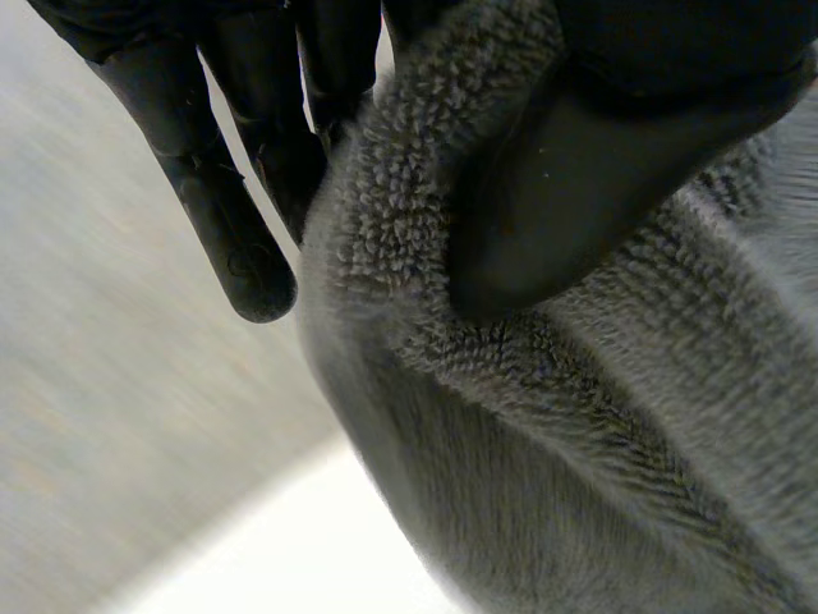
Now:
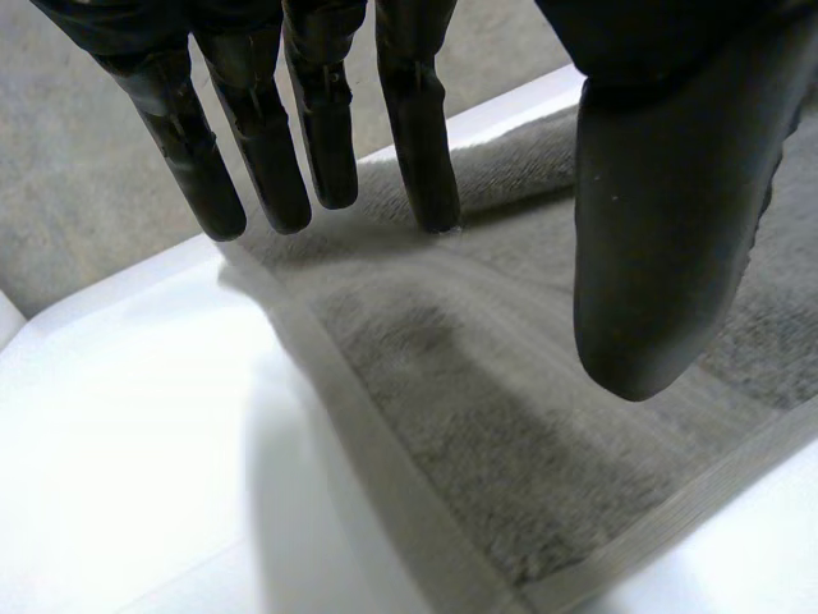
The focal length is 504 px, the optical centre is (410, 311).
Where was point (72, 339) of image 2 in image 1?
out of view
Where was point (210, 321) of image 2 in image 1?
out of view
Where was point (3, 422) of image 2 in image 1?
out of view
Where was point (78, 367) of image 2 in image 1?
out of view
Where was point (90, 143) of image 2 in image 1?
out of view
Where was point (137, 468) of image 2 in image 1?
out of view
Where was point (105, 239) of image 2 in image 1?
out of view
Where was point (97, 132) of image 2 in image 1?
out of view
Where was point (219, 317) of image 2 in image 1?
out of view
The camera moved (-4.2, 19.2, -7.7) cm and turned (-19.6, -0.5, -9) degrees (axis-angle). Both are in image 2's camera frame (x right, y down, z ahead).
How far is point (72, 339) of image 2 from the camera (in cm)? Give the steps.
In image 1: out of view, so can't triangulate
Depth by eye ≈ 45.0 cm
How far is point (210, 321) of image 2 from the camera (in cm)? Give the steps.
In image 1: out of view, so can't triangulate
Depth by eye ≈ 40.4 cm
